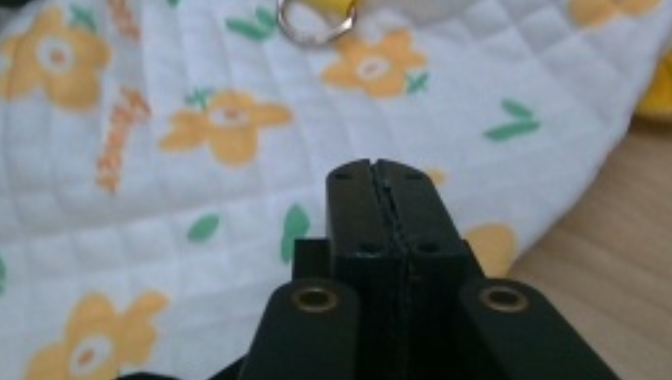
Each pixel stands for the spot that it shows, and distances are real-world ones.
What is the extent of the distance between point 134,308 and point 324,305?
6.3 cm

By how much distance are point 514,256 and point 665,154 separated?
0.224 ft

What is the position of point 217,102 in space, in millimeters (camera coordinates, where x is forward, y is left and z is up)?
(140, 30, 22)

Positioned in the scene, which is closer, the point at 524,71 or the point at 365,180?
the point at 365,180

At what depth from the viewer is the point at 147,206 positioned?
12.5cm

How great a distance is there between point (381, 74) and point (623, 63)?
0.060m

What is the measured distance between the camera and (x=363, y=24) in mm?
164

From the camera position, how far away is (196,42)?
0.510 feet

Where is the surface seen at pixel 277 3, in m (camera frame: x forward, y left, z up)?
(0.167, 0.018, 0.056)

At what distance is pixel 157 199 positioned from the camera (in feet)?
0.411

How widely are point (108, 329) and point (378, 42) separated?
10.3 centimetres

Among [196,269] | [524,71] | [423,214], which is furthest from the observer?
[524,71]

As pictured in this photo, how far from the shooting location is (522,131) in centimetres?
13.8

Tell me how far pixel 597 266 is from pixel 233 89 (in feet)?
0.320

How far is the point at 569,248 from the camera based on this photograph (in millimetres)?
133

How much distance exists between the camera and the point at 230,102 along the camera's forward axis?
0.141 m

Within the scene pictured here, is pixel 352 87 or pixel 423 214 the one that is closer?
pixel 423 214

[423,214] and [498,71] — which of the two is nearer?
[423,214]

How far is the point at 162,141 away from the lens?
5.09 inches

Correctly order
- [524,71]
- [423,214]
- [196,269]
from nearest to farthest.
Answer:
[423,214] < [196,269] < [524,71]

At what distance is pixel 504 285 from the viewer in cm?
7.4

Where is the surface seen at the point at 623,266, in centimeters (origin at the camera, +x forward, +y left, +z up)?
(13.0, -6.6, -1.7)

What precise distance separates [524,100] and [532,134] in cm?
1.1
